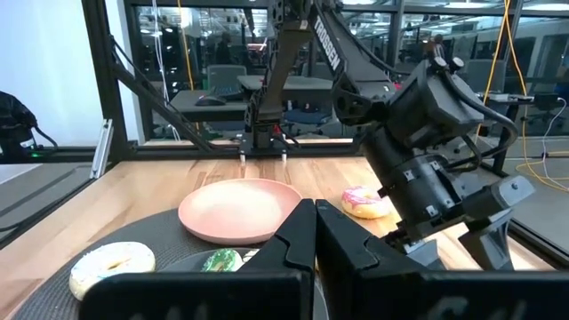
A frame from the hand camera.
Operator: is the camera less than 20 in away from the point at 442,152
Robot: yes
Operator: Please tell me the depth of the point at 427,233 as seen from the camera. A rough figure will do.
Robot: roughly 12 in
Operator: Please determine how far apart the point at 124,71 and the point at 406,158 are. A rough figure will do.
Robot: roughly 26 in
